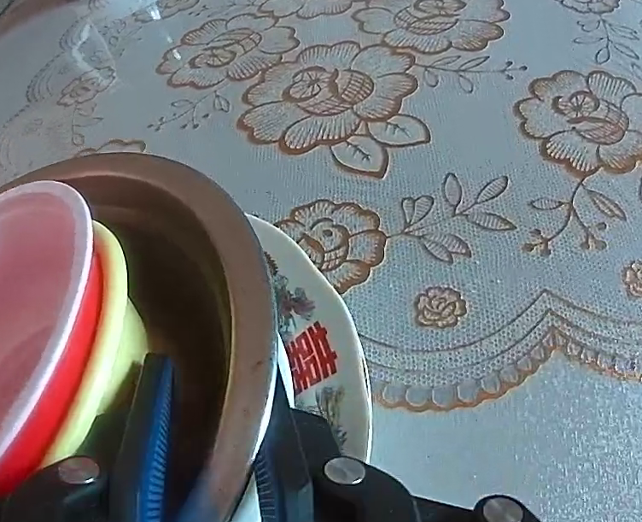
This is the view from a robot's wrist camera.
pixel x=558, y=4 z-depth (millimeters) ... 325
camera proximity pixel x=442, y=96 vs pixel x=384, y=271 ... pixel x=384, y=271
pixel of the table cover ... x=560, y=231
